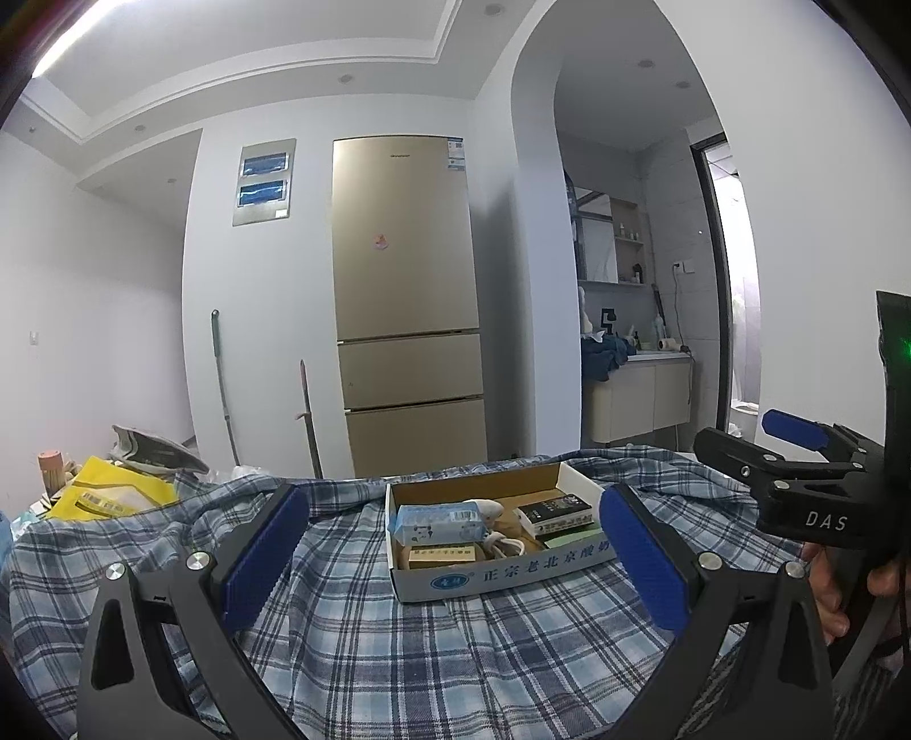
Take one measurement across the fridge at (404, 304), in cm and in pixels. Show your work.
Physical size ≈ 51.8 cm
Edges: (335, 309), (476, 299)
Size in the image = sqrt((476 - 335)^2 + (309 - 299)^2) = 141 px
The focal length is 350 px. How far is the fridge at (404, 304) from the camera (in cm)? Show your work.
Distance = focal length * physical size / size in the image = 350 * 51.8 / 141 = 128.6 cm
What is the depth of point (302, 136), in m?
1.45
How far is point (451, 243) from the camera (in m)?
1.24
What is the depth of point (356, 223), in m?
1.15
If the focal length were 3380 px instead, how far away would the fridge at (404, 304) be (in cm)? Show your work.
Distance = focal length * physical size / size in the image = 3380 * 51.8 / 141 = 1241.7 cm
